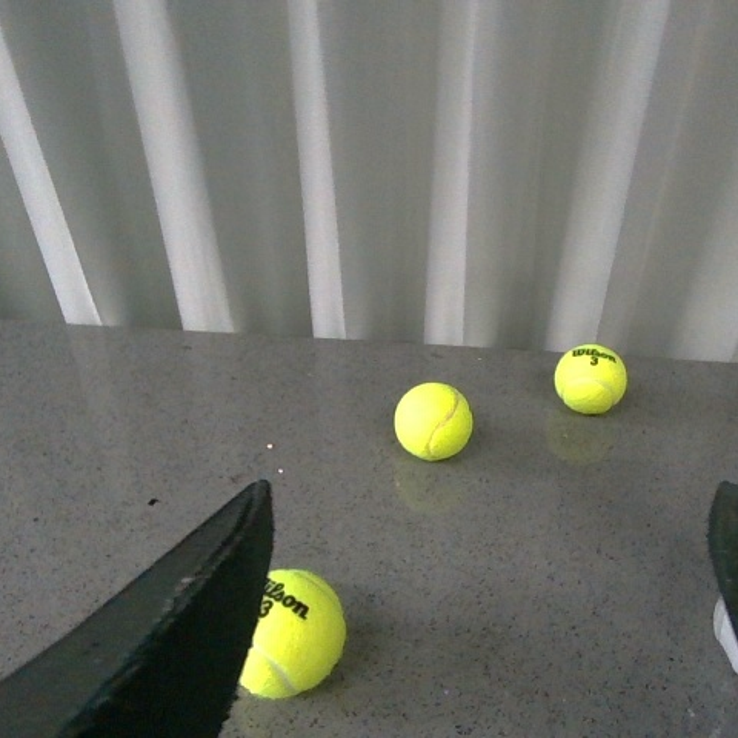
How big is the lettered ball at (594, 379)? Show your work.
Actual span ≈ 6.5 cm
Endpoints: (555, 379), (626, 379)
Span in the image = 626 - 555 = 71 px
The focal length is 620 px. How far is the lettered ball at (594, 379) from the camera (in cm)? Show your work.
Distance from the camera = focal length · actual span / span in the image = 620 · 6.5 / 71 = 56.8 cm
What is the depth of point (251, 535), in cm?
9.0
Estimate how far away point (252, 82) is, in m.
0.567
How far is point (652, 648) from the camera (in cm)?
38.1
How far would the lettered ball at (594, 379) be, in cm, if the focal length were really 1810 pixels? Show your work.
Distance from the camera = focal length · actual span / span in the image = 1810 · 6.5 / 71 = 165.7 cm
